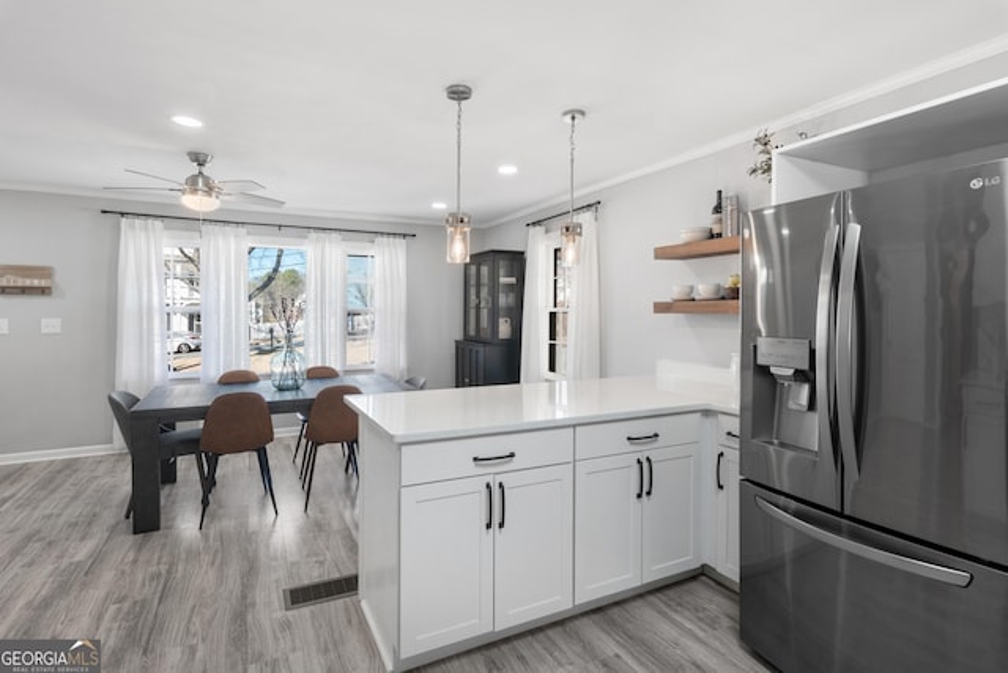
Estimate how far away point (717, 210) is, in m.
3.245
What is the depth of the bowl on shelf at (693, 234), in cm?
330.5
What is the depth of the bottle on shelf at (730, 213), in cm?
315.2
